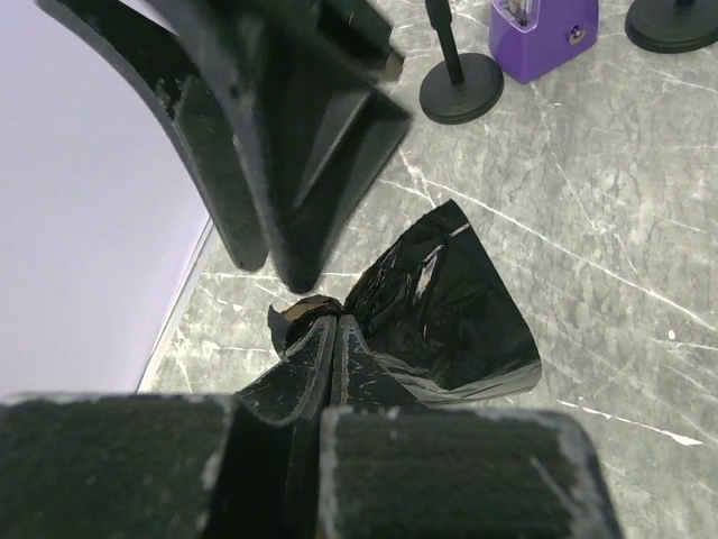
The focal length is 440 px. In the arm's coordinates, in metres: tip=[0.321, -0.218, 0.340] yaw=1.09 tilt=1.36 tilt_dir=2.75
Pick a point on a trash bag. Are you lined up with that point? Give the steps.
Trash bag: pixel (442, 325)
Spot straight below the gripper: (491, 429)
Offset right in the picture ~ 0.024 m, ignoring height (the point only appears left of the landing spot because of the viewpoint)
Offset up in the picture ~ 0.012 m
Picture right, in the arm's axes = (cos(yaw), sin(yaw)) = (cos(1.09), sin(1.09)) = (0.462, 0.887)
Picture up, in the arm's axes = (-sin(yaw), cos(yaw)) = (-0.887, 0.462)
Move = offset right * picture right + offset up * picture up = 0.024 * (0.462, 0.887) + 0.012 * (-0.887, 0.462) = (0.000, 0.027) m
Target = tip + move = (0.321, -0.218) + (0.000, 0.027) = (0.321, -0.191) m
Distance to move = sqrt(0.000**2 + 0.027**2) = 0.027 m
Lined up (within 0.02 m)? 0.027 >= 0.02, so no
